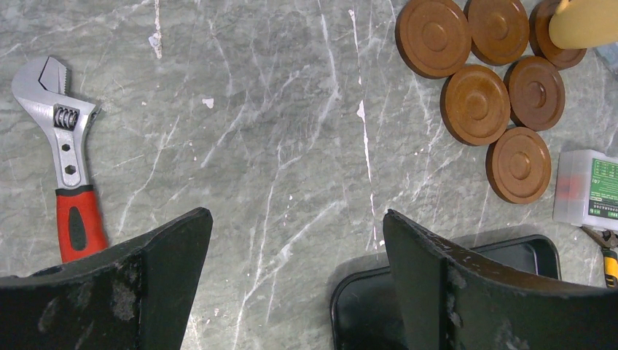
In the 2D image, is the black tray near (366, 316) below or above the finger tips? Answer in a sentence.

The black tray near (366, 316) appears below the finger tips in the 2D image.

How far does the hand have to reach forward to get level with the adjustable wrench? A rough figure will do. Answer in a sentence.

Depth-wise, along the approach, the adjustable wrench lies in front of the fingers by 143 mm.

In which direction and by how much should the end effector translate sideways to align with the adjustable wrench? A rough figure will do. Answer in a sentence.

The left/right displacement of the adjustable wrench relative to the tool tip is 222 mm left.

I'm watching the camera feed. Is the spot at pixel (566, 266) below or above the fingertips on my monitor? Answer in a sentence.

In the photo, the spot at pixel (566, 266) is below the fingertips.

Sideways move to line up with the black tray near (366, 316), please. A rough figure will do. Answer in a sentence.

Measured sideways from the fingers, the position of the black tray is 76 mm right.

